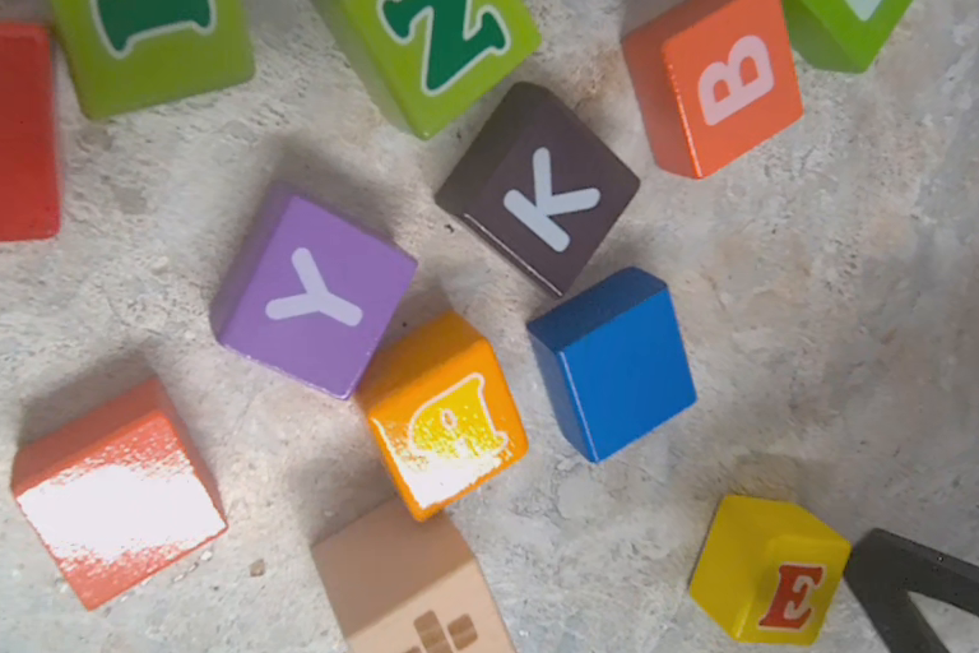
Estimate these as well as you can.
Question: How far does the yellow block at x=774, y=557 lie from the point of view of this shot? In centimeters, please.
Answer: Looks like 21.3cm.

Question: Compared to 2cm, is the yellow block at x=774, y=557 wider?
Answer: Yes

